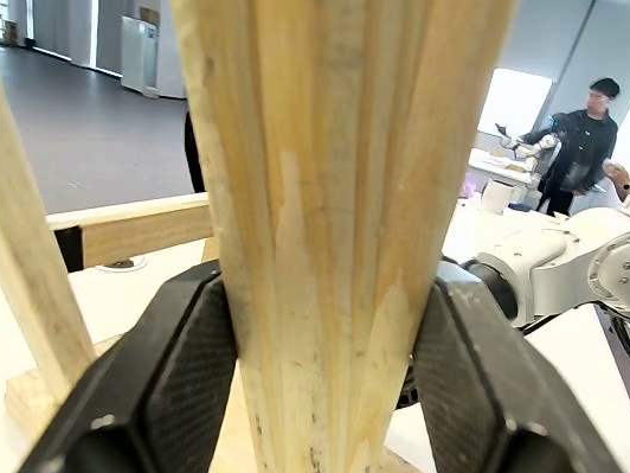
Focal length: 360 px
camera to the surface at <55, 358> distance pls

0.175 meters.

camera to the surface at <200, 462> distance pls

0.067 meters.

camera to the surface at <62, 296> distance pls

0.169 meters.

camera to the surface at <165, 321> distance pls

0.064 meters.

camera to the surface at <335, 62> distance pls

0.053 meters.

camera to the surface at <213, 423> distance pls

0.073 meters.

Give me the depth of the surface at <277, 446>.

0.099 meters.

